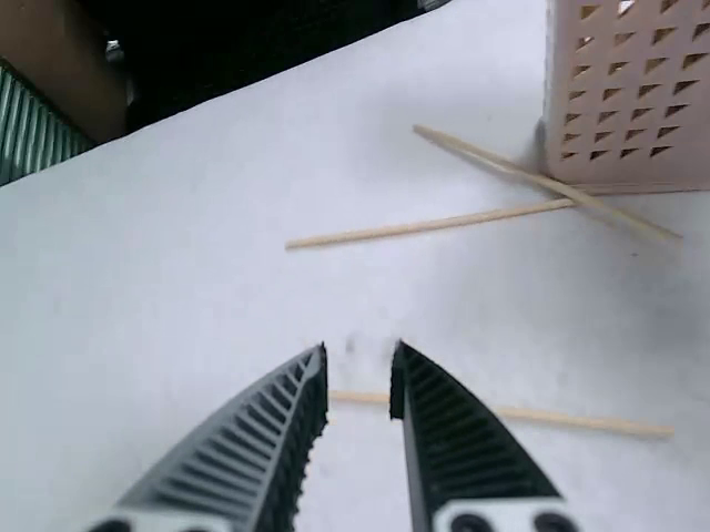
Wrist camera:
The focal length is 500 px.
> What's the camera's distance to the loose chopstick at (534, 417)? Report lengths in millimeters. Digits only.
261
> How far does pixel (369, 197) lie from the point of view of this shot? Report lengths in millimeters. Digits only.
358
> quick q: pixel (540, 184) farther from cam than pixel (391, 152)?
no
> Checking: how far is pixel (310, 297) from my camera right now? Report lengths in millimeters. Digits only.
330
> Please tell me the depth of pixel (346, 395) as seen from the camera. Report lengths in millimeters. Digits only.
292
